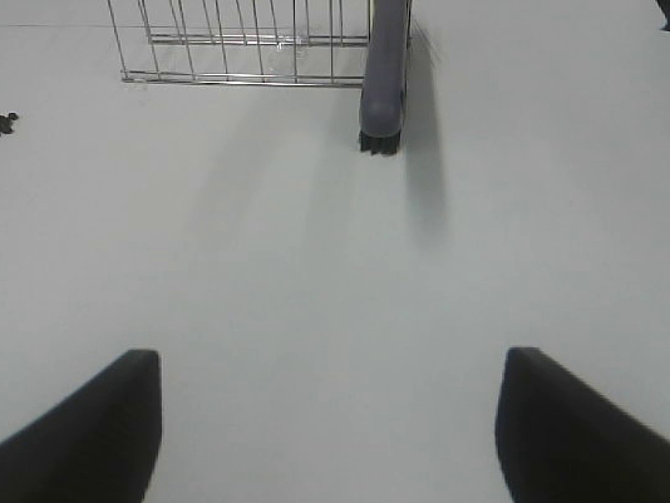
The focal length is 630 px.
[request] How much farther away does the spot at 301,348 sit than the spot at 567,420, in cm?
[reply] 32.0
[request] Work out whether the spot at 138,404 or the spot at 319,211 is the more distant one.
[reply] spot at 319,211
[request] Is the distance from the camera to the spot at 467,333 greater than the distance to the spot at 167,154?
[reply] no
